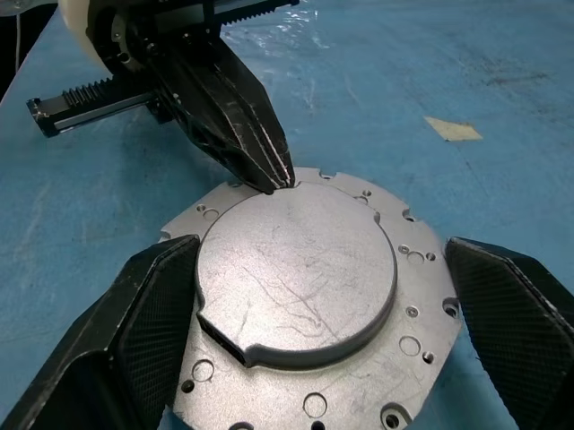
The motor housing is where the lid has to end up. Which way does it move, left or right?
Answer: Right.
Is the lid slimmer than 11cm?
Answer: Yes.
